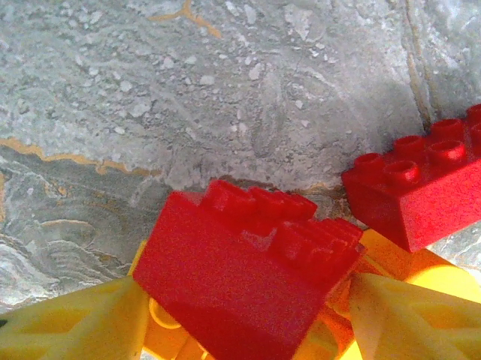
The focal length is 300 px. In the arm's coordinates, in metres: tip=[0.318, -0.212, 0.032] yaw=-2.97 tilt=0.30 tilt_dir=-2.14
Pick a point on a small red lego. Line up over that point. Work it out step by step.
Small red lego: at (239, 262)
Spot straight below the gripper: (248, 291)
Gap right in the image ≈ -0.006 m
Gap up in the image ≈ 0.022 m
Image right, in the arm's axes = (cos(yaw), sin(yaw)) = (cos(-2.97), sin(-2.97)) = (-0.985, -0.171)
Image up, in the arm's axes = (-sin(yaw), cos(yaw)) = (0.171, -0.985)
Move = gap right × image right + gap up × image up = -0.006 × (-0.985, -0.171) + 0.022 × (0.171, -0.985) = (0.010, -0.021) m
New position = tip + move = (0.318, -0.212) + (0.010, -0.021) = (0.328, -0.233) m
Distance to move = √(0.010² + (-0.021)²) = 0.023 m
Lined up already (within 0.02 m)? 0.023 ≥ 0.02, so no
